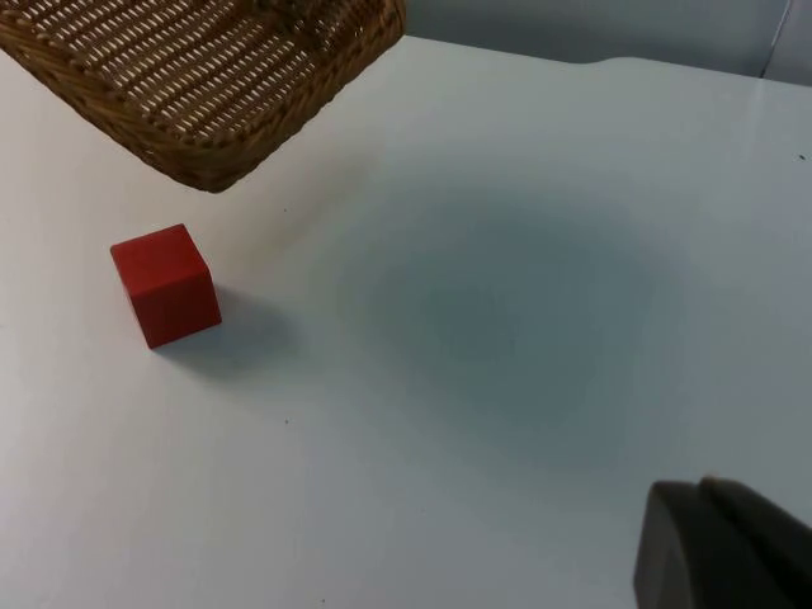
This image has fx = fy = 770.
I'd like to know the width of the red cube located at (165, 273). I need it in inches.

Best guess: 2 in.

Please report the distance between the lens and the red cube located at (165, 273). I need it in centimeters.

Its depth is about 47 cm.

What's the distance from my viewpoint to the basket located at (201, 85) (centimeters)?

It's about 46 cm away.

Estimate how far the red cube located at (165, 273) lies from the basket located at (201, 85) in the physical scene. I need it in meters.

Just about 0.11 m.

